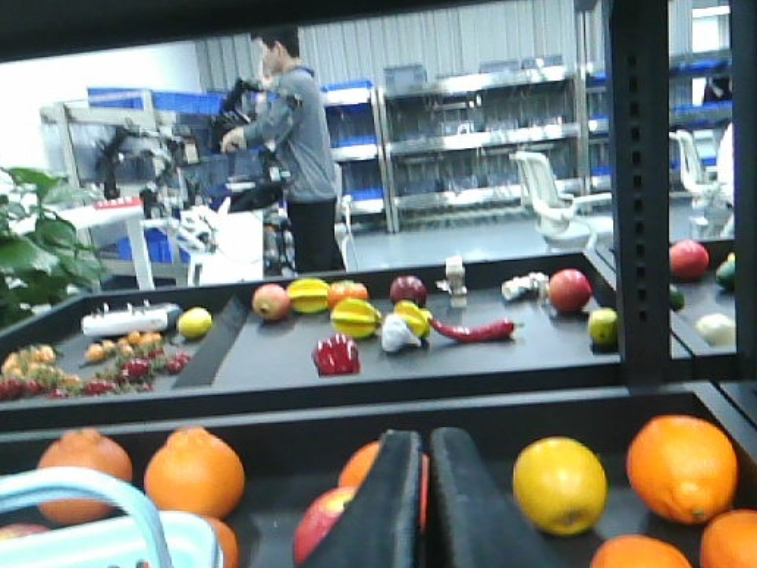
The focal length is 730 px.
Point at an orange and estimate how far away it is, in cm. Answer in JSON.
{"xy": [753, 554], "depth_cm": 52.0}
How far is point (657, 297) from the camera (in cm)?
80.2
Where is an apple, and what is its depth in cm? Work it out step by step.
Pixel: (571, 289)
Opposite edges: (549, 291), (591, 291)
Size in pixels = 591 − 549 = 42 px
Real size ≈ 7.3 cm
Depth = focal length × real size / size in pixels = 730 × 7.3 / 42 = 126.9 cm
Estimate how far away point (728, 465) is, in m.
0.642
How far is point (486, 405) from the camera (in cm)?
82.1
